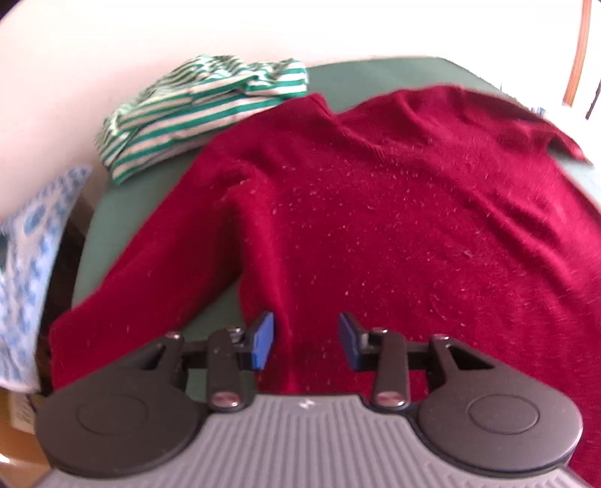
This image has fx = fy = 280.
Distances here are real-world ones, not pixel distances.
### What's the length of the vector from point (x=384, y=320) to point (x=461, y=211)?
12.6 centimetres

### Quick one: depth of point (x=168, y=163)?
33.5 centimetres

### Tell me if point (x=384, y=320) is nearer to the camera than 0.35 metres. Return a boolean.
true

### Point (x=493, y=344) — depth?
16.0 centimetres

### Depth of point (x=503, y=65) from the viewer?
60.5 centimetres

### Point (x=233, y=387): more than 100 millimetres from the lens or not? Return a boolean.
false

